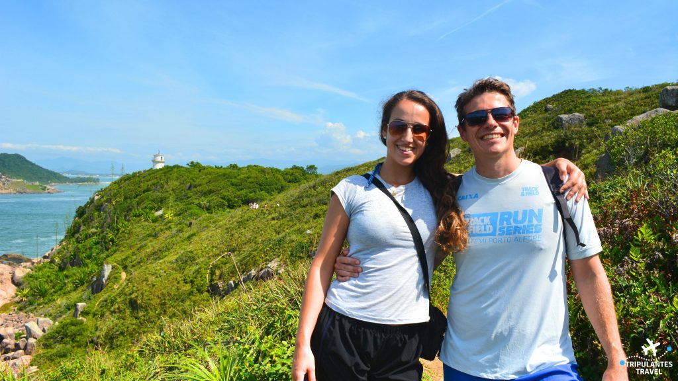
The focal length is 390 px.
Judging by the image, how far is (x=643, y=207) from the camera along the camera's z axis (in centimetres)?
414

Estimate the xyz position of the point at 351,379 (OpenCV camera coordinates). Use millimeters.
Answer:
(58, 888, 1851)

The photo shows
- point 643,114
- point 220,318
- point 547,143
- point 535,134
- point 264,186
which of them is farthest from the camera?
point 264,186

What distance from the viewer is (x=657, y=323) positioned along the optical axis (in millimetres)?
2768

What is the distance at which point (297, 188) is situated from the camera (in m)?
23.7

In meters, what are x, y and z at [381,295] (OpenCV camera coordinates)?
(0.20, 0.50, 1.86)

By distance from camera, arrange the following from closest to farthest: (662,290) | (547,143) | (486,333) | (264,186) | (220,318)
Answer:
(486,333) < (662,290) < (220,318) < (547,143) < (264,186)

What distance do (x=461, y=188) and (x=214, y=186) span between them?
97.8ft

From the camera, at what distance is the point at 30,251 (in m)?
41.2

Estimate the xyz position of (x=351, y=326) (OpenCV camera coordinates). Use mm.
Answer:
(61, 645, 1868)

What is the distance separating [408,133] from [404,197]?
336mm

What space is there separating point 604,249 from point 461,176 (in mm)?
2715

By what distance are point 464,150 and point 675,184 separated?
644 inches

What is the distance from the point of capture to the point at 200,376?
302 cm

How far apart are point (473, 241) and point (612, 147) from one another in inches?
318

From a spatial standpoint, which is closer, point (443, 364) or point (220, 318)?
point (443, 364)

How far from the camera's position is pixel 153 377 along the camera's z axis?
4.44 meters

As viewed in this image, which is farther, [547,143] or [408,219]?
[547,143]

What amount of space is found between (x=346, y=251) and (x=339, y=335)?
1.33 ft

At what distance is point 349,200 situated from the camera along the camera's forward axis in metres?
1.97

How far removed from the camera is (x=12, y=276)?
25.0 meters

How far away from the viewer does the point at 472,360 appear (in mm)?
1809

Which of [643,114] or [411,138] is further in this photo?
[643,114]
